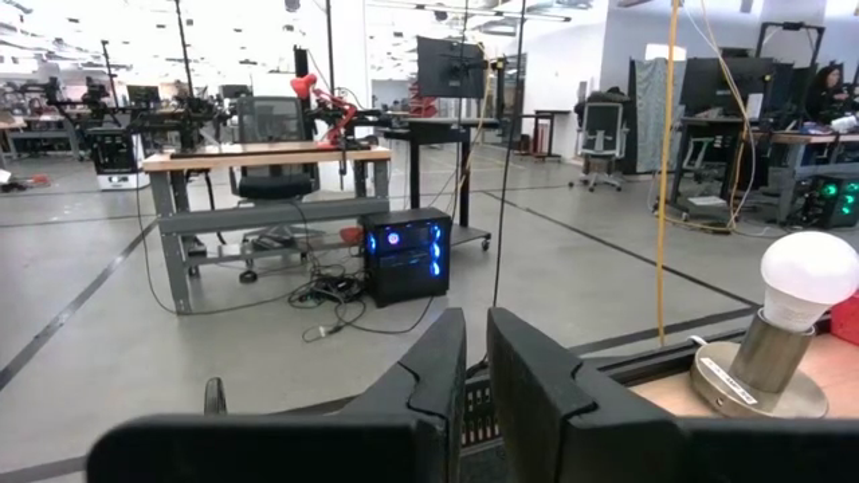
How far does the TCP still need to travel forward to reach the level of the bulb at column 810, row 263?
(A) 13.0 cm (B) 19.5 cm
B
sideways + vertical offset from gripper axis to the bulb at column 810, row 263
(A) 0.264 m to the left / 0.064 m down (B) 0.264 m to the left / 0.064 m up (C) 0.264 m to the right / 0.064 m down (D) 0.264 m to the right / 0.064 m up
C
